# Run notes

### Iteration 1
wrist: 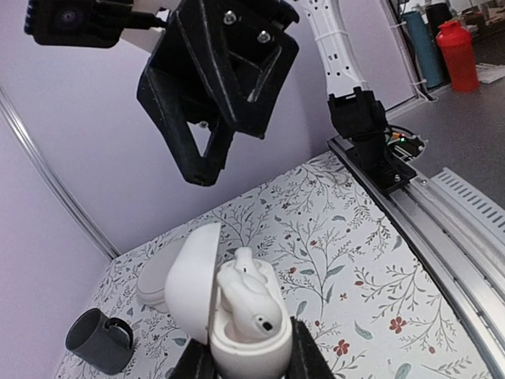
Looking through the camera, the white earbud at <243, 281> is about 7.4 cm away.

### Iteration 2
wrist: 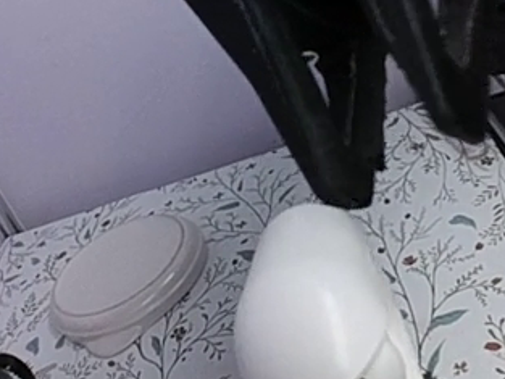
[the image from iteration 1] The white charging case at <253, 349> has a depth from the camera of 6.3 cm.
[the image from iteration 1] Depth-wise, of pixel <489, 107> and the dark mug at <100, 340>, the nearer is the dark mug at <100, 340>.
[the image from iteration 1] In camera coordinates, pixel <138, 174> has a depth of 72.9 cm.
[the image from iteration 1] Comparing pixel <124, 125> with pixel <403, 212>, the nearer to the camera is pixel <403, 212>.
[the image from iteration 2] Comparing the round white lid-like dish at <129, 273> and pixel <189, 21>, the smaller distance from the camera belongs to the round white lid-like dish at <129, 273>.
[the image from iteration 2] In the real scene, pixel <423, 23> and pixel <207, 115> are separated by 65.6 cm, point to point.
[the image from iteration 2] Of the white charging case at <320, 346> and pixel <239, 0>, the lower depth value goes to the white charging case at <320, 346>.
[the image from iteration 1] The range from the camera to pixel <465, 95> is 52.5 cm.
